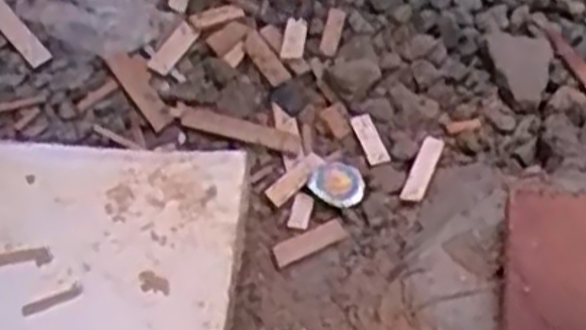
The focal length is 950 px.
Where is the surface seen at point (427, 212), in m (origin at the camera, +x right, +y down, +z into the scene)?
(0.096, 0.033, 0.674)

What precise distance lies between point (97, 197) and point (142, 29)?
182 millimetres

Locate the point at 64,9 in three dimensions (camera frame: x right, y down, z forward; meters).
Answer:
(-0.183, -0.125, 0.762)

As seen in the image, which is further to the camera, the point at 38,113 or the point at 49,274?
the point at 38,113

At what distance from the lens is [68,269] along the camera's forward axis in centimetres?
61.4

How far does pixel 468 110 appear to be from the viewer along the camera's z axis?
29.15 inches

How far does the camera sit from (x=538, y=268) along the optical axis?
0.584 meters

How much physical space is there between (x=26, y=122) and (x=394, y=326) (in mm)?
322

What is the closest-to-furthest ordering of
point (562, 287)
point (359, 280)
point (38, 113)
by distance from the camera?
1. point (562, 287)
2. point (359, 280)
3. point (38, 113)

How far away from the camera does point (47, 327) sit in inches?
23.70

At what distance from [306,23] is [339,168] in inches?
5.35

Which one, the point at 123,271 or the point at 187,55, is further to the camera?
the point at 187,55

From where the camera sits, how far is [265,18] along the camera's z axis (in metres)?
0.772

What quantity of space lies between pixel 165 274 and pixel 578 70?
14.78 inches

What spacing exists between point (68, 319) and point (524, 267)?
0.287 m

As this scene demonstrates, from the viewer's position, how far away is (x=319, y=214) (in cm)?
68.1

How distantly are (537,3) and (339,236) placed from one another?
0.909 feet

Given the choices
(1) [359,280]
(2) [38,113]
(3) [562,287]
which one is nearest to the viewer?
(3) [562,287]

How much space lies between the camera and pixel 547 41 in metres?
0.769

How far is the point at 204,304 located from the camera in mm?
588

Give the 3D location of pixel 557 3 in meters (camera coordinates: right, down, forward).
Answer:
(0.222, -0.135, 0.789)

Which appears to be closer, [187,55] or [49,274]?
[49,274]

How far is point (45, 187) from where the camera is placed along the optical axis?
638 mm
